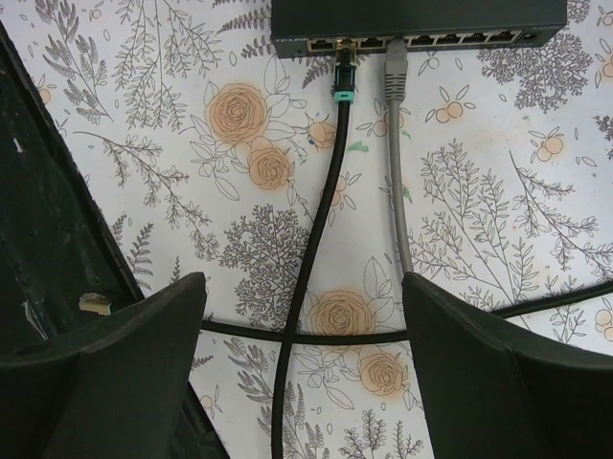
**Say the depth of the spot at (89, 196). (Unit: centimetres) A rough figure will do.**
approx. 25 cm

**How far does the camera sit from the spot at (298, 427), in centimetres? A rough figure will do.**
approx. 24 cm

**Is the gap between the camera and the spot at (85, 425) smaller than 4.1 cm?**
no

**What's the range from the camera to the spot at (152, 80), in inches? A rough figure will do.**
approx. 10 in

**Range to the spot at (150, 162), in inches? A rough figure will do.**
approx. 10 in

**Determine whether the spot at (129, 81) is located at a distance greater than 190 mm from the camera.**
yes

